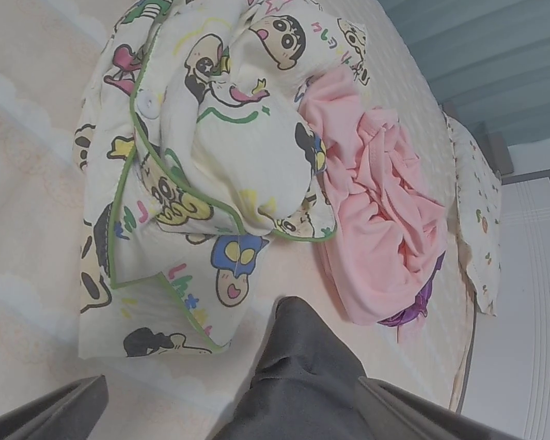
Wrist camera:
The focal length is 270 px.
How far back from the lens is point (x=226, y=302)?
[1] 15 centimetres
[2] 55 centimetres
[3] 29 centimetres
1

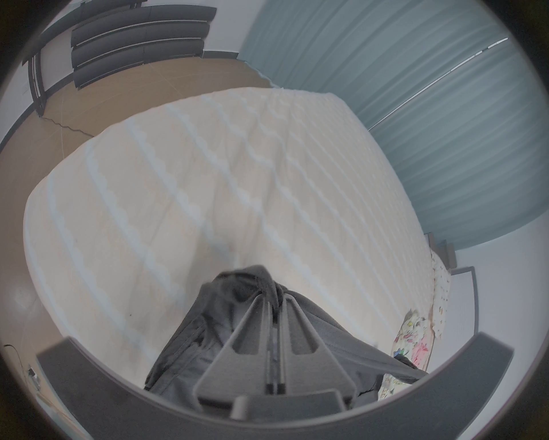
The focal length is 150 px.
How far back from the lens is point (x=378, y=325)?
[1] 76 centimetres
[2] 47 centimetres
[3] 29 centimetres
3

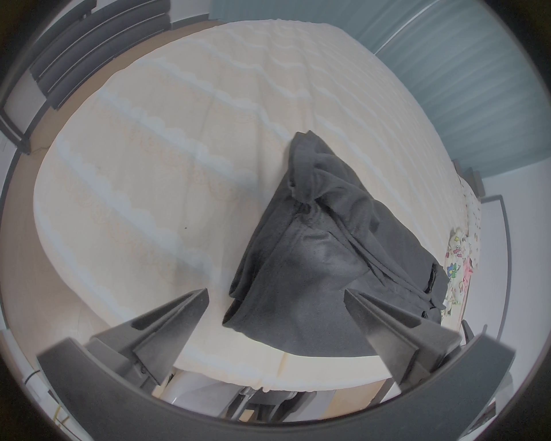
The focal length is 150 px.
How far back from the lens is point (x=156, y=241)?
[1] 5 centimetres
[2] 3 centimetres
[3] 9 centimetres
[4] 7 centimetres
3

